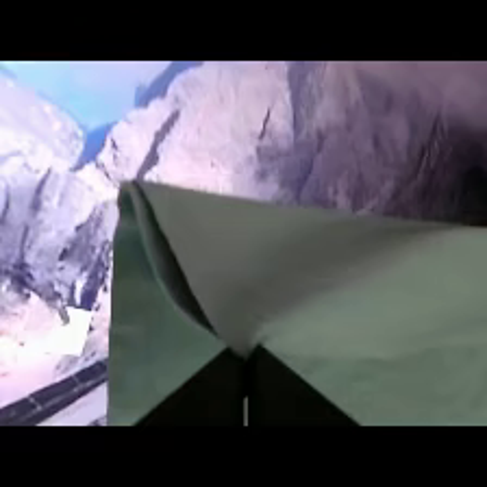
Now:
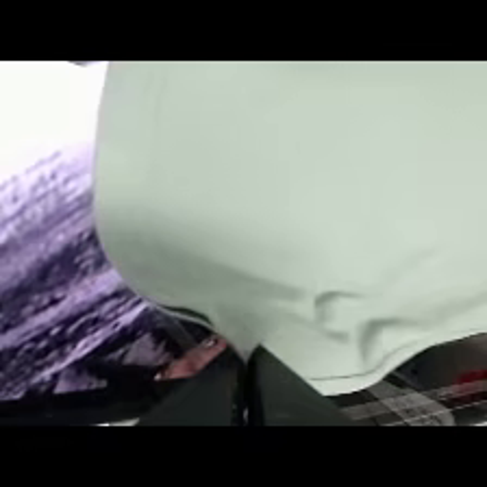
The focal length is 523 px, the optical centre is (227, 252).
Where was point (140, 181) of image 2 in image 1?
out of view
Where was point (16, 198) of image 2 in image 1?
out of view
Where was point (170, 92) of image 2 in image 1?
out of view
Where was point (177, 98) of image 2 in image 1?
out of view
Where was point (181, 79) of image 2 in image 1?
out of view
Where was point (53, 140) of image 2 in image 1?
out of view
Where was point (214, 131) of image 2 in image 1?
out of view
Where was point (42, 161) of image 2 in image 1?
out of view
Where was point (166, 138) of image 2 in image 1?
out of view
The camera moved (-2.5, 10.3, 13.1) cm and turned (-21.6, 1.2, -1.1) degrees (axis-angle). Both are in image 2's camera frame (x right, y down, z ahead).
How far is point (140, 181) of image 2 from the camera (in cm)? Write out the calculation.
Same point in image 1: out of view, so can't triangulate
Depth ≈ 20.5 cm
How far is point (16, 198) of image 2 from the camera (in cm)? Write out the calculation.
Same point in image 1: out of view, so can't triangulate
Depth ≈ 18.5 cm
